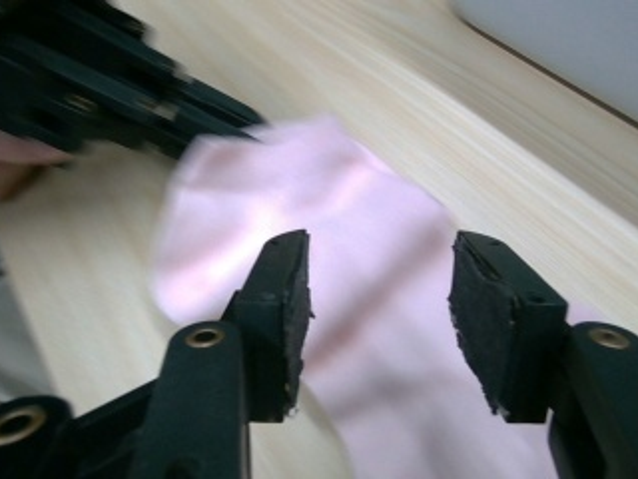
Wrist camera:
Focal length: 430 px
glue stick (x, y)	not found
